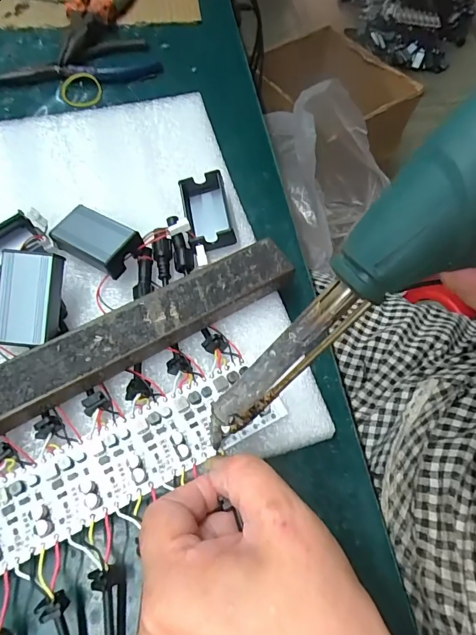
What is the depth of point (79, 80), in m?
0.354
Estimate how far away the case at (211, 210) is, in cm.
27.8
